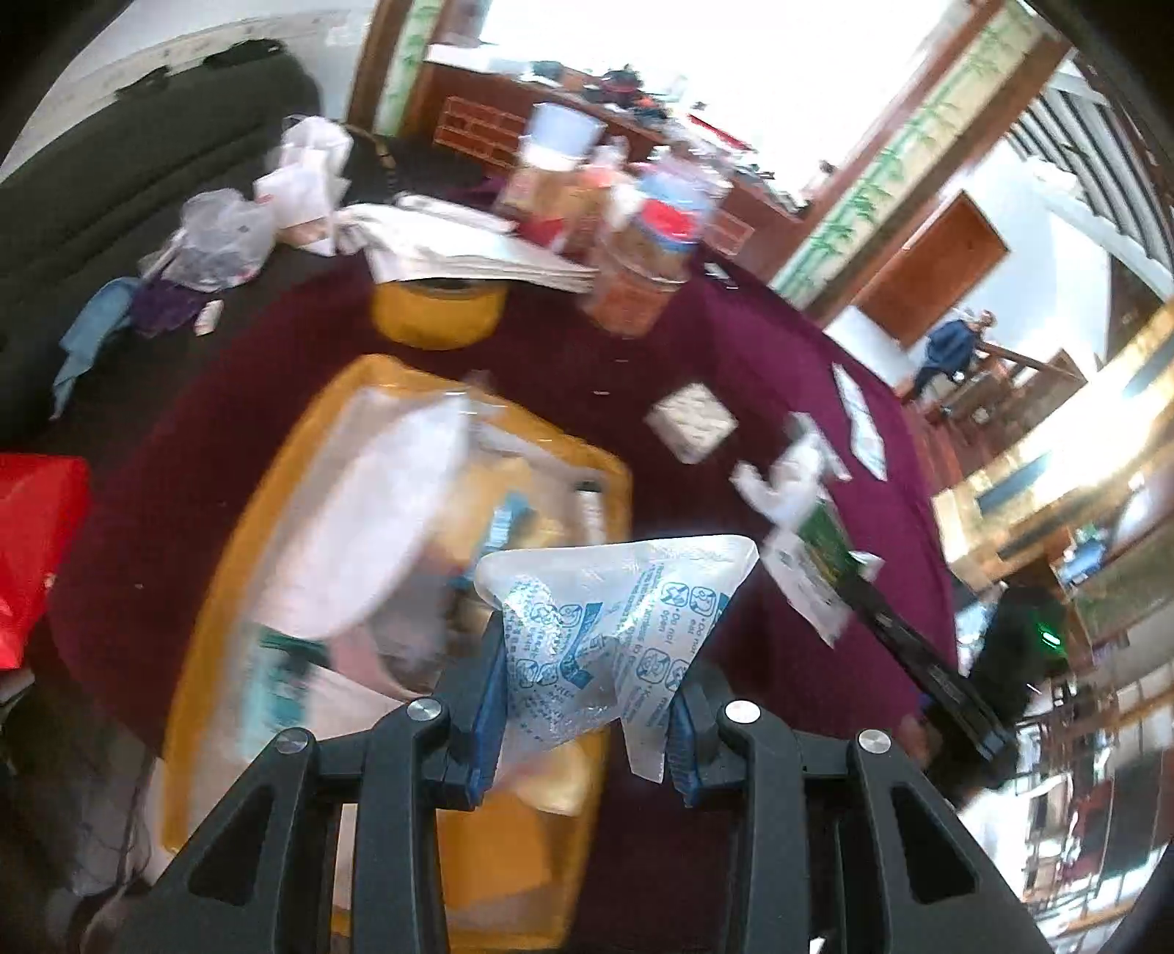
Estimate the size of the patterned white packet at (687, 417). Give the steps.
Actual span ~ 6.2 cm
Edge pixels: (668, 395), (715, 449)
Span in pixels = sqrt((715 - 668)**2 + (449 - 395)**2) = 72 px
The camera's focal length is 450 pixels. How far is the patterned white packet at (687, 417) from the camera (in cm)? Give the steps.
Depth = focal length * actual span / span in pixels = 450 * 6.2 / 72 = 38.8 cm
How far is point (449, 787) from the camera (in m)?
0.064
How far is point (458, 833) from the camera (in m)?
0.145
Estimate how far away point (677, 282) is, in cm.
38.3
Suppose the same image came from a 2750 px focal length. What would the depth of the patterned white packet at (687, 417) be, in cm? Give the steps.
Depth = focal length * actual span / span in pixels = 2750 * 6.2 / 72 = 236.8 cm
